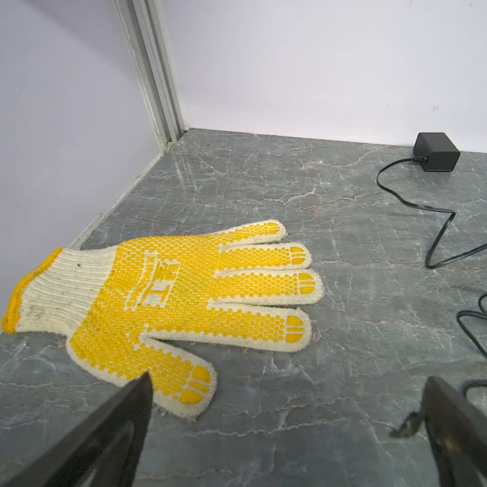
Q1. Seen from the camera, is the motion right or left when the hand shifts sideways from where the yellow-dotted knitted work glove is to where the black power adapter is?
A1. right

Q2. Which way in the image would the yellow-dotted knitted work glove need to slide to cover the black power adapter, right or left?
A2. right

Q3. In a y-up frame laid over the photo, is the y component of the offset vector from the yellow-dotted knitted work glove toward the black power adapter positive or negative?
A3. positive

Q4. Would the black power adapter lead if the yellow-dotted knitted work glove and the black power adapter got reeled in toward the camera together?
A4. no

